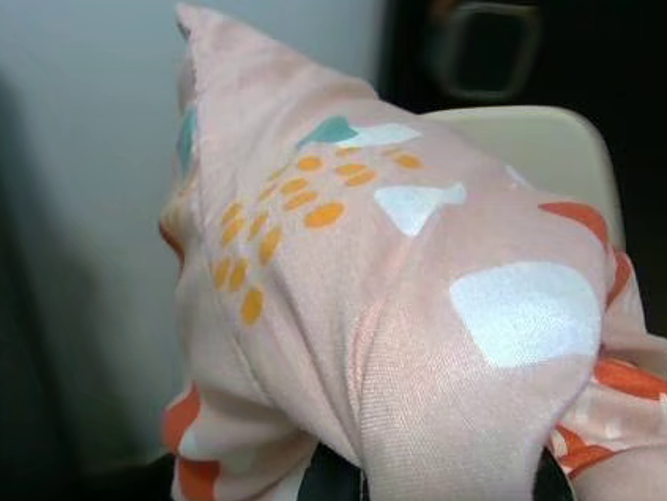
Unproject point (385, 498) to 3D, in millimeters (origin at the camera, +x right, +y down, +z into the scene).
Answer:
(5, 26, 66)

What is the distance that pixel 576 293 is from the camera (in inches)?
3.04

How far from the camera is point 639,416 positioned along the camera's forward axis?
107mm

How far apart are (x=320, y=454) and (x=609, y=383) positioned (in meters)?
0.06

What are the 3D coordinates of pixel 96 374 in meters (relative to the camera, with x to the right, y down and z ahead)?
(-0.310, 0.163, 0.866)

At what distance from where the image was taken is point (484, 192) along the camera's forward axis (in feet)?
0.35

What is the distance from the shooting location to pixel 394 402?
67 mm

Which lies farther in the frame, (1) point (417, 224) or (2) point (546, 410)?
(1) point (417, 224)

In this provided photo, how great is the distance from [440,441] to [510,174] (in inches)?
2.91

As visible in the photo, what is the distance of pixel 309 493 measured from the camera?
7.2 cm

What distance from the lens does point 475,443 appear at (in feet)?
0.21

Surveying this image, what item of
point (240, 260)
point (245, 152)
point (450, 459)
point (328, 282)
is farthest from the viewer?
point (245, 152)

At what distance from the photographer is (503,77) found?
0.57 meters

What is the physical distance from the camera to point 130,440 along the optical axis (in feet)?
3.02

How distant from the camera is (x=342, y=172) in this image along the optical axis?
0.402 feet

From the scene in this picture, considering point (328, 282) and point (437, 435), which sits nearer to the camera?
point (437, 435)

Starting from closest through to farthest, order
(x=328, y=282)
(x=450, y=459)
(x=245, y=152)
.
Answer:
(x=450, y=459) → (x=328, y=282) → (x=245, y=152)

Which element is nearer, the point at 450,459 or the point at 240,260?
the point at 450,459

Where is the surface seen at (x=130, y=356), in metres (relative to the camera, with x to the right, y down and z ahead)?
(-0.266, 0.140, 0.862)

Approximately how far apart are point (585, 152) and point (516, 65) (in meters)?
0.10

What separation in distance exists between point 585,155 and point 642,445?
0.47 meters

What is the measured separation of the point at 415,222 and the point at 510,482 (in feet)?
0.14

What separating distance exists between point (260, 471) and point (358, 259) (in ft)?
0.20
